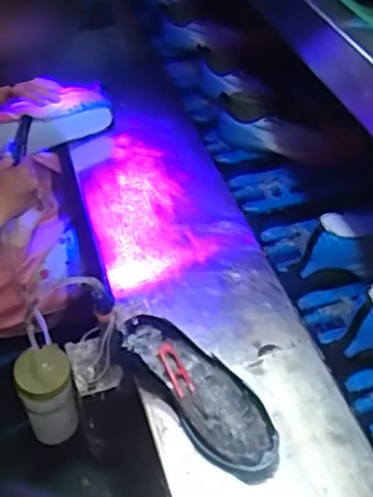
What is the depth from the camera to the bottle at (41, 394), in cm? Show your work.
Edge pixels: (36, 345), (57, 445)
Actual span across the line of sight ≈ 14.3 cm
Span in the image = √((57 − 36)² + (445 − 345)²) = 102 px
Focal length ≈ 620 px
Distance from the camera = focal length × actual span / span in the image = 620 × 14.3 / 102 = 86.9 cm
